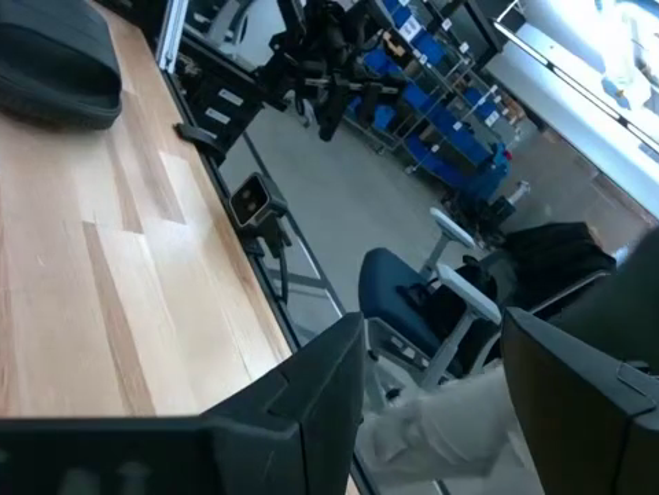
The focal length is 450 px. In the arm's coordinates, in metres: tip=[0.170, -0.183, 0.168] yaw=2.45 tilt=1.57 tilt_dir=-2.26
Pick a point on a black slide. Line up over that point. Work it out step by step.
Black slide: at (36, 50)
Where the gripper would land: below the picture
Offset right in the picture: about -0.252 m
Offset up in the picture: about 0.254 m
Picture right, in the arm's axes = (cos(yaw), sin(yaw)) = (cos(2.45), sin(2.45)) = (-0.770, 0.638)
Picture up, in the arm's axes = (-sin(yaw), cos(yaw)) = (-0.638, -0.770)
Move = offset right * picture right + offset up * picture up = -0.252 * (-0.770, 0.638) + 0.254 * (-0.638, -0.770) = (0.032, -0.356) m
Target = tip + move = (0.170, -0.183) + (0.032, -0.356) = (0.202, -0.539) m
Length of the move = sqrt(0.032^2 + (-0.356)^2) = 0.357 m
Lined up already (within 0.02 m)? 0.357 >= 0.02, so no
